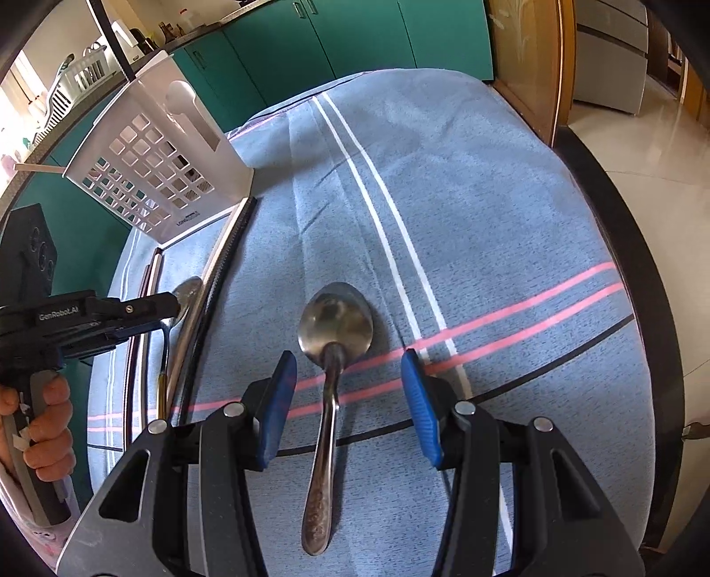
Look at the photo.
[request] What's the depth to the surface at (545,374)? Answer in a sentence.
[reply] It's 0.10m away.
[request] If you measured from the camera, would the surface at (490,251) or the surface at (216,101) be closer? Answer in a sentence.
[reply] The surface at (490,251) is nearer the lens.
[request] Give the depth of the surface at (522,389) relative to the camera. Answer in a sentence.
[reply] The camera is 0.10m from the surface at (522,389).
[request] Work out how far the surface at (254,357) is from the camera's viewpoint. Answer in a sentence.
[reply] It's 0.15m away.
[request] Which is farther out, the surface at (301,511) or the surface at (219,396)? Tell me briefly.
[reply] Looks like the surface at (219,396).
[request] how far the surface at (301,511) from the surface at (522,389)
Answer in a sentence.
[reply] It comes to 0.12m.
